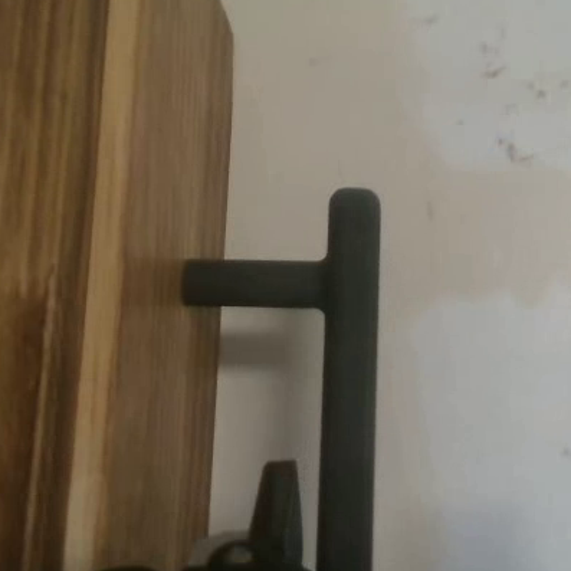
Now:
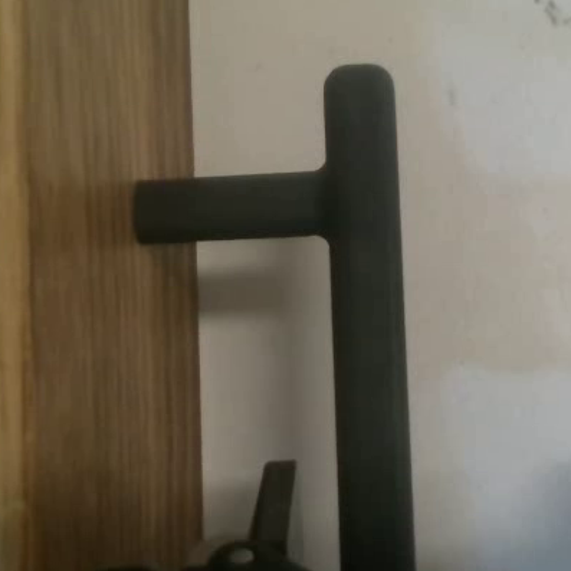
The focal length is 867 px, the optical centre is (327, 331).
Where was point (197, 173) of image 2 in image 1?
[227, 257]
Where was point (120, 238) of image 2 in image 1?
[172, 299]
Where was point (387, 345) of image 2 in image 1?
[362, 393]
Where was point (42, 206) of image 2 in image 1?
[130, 274]
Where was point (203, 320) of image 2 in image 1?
[221, 369]
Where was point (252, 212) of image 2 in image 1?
[269, 287]
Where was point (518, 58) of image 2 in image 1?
[483, 184]
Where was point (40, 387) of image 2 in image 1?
[119, 396]
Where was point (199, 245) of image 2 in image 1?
[223, 311]
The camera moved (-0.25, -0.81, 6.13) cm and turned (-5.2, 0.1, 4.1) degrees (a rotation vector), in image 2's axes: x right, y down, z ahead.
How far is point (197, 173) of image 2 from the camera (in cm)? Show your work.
In image 1: (227, 257)
Lens distortion: small
Corrected for the turn = (227, 257) rotated by (5.2, -0.1, -4.1) degrees = (216, 184)
Shift in x = 216 - 197 = 19 px
Pixels from centre = 216 - 327 = -111 px
Depth = (focal length × move right - pixels from centre × move ahead) / shift = (867 × (-0.25) - (-111) × 6.13) / 19 = (-216.75 - (-680.43)) / 19 = 463.68 / 19 = 24.4 cm
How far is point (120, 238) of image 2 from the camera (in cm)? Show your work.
In image 1: (172, 299)
Lens distortion: small
Corrected for the turn = (172, 299) rotated by (5.2, -0.1, -4.1) degrees = (165, 231)
Shift in x = 165 - 120 = 45 px
Pixels from centre = 165 - 327 = -162 px
Depth = (focal length × move right - pixels from centre × move ahead) / shift = (867 × (-0.25) - (-162) × 6.13) / 45 = (-216.75 - (-993.06)) / 45 = 776.31 / 45 = 17.3 cm
